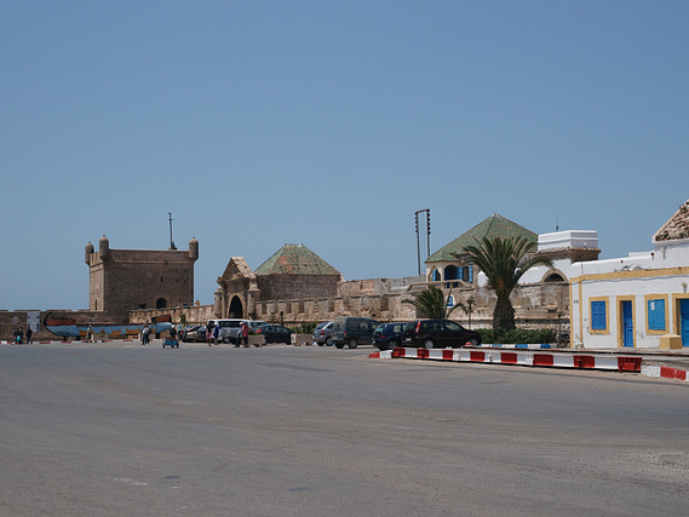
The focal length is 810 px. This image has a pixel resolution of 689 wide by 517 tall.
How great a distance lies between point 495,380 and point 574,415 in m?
7.24

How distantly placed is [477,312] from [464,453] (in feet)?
116

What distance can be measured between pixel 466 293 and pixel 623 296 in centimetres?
1381

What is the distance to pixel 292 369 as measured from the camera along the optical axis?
78.4ft

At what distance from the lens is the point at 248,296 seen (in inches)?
2874

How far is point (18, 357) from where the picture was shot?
1354 inches

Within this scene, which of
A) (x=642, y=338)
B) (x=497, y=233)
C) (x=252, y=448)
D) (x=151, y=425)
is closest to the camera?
(x=252, y=448)

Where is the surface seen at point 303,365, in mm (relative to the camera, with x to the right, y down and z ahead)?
(-1331, 3448, 26147)

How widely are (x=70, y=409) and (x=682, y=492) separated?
32.9ft

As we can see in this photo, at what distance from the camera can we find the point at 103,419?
12.2 m

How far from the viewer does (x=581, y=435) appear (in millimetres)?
10161

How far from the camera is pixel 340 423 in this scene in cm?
1153

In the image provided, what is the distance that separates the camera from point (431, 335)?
110 ft

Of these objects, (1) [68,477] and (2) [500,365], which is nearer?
(1) [68,477]

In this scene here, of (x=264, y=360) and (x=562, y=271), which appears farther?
(x=562, y=271)

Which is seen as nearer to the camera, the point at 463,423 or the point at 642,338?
the point at 463,423

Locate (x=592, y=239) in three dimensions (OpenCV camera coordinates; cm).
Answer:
(1382, -108, 4478)

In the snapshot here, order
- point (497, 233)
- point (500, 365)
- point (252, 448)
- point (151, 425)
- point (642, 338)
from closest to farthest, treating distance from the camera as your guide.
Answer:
point (252, 448) → point (151, 425) → point (500, 365) → point (642, 338) → point (497, 233)

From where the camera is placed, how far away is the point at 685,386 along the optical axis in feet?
55.6

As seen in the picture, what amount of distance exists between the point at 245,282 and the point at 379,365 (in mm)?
48609

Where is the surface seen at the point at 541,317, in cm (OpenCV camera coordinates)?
(953, 287, 3887)

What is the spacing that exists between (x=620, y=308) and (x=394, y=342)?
32.5 ft

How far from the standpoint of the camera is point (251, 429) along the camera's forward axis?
1091cm
